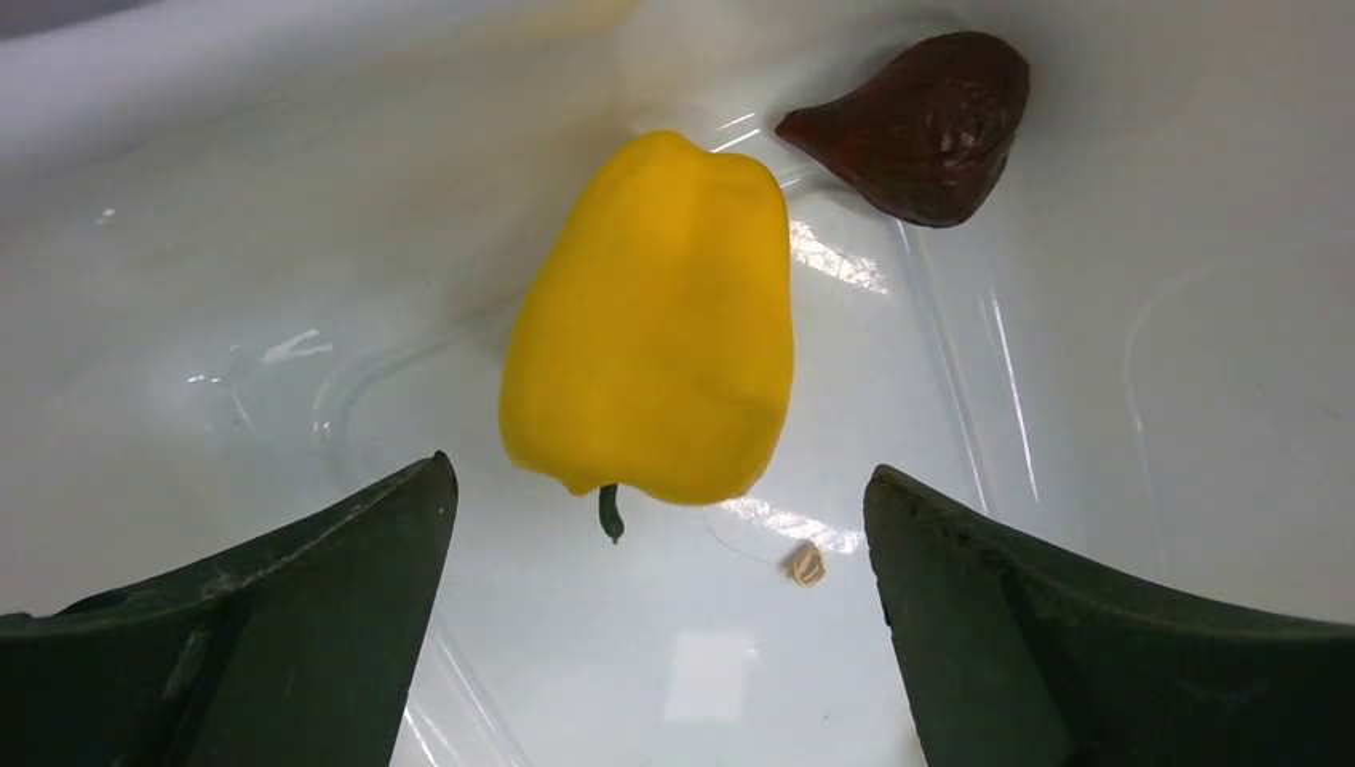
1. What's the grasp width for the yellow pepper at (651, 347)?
65 millimeters
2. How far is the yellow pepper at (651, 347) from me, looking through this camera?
158 millimeters
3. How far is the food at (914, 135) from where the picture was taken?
181 millimeters
